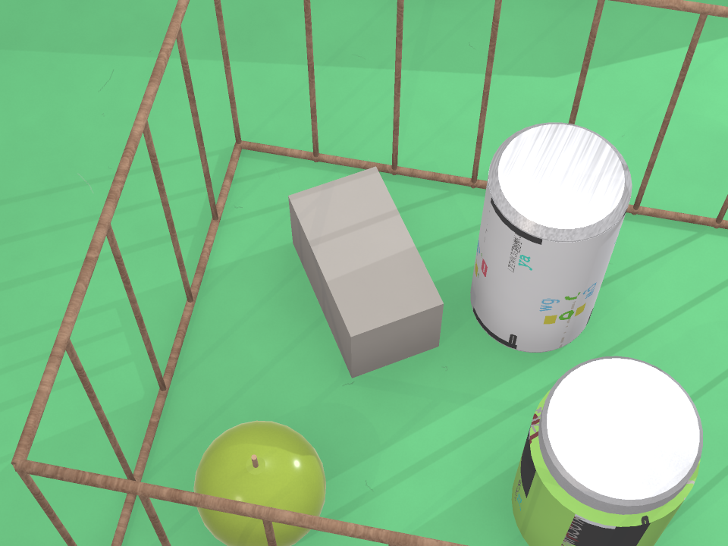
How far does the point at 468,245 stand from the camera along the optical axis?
2.264ft

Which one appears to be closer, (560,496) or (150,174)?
(560,496)

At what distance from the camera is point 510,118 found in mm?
733

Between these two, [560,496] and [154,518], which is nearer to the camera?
[154,518]

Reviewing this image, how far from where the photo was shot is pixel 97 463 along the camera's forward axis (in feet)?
2.056

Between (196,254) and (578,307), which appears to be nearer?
(578,307)

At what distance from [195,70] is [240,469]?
0.287m

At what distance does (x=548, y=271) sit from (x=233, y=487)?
176 millimetres

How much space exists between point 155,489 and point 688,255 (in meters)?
0.365

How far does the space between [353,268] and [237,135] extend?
0.432 feet

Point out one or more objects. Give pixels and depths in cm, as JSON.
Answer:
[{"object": "jar", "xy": [607, 456], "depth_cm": 51.9}, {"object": "block", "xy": [365, 271], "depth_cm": 62.6}]

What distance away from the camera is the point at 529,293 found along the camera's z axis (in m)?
0.599

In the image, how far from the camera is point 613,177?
56.6cm

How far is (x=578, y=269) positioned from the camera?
579 millimetres

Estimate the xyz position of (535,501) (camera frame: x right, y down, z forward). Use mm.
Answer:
(77, 103, 557)

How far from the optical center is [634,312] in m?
0.669

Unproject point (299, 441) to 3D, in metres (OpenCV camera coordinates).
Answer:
(-0.030, 0.079, 0.581)

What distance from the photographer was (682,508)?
615 mm
